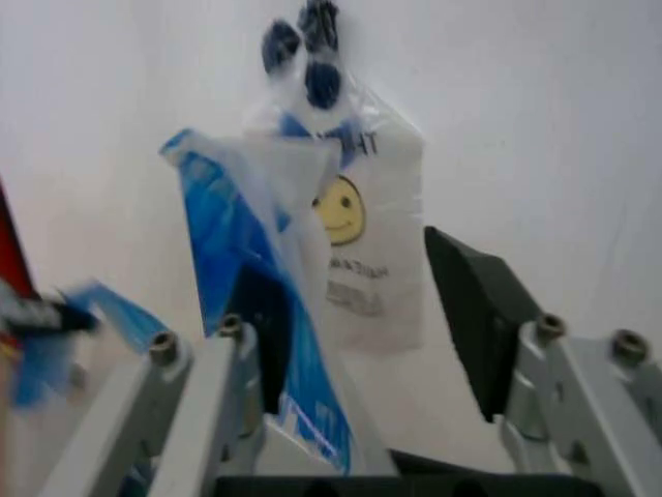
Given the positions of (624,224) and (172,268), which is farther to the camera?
(172,268)

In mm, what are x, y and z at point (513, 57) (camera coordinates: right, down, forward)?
(229, -178, 406)

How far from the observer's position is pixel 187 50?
0.536 metres

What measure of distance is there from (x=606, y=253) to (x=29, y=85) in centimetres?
102.9

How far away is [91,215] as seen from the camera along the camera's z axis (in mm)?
705

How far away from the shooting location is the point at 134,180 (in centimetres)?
64.0

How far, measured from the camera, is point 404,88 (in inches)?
17.73

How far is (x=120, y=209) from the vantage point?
0.672 metres

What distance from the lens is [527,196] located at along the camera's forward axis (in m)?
0.441

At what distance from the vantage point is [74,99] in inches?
25.17

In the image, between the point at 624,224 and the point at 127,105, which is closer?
the point at 624,224

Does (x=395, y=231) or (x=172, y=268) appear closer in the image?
(x=395, y=231)

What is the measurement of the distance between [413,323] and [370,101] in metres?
0.264

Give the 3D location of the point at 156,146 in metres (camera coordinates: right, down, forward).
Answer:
(-0.307, -0.142, 0.599)

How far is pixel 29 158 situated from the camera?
72.6 centimetres

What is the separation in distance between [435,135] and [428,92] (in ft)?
0.141

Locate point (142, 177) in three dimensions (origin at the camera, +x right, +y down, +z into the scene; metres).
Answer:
(-0.352, -0.105, 0.633)

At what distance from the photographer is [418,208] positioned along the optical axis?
0.483 metres

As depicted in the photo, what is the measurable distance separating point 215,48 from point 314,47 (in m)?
0.178

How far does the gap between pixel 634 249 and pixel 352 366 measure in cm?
42.1

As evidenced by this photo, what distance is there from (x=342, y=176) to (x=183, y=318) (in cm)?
42.4
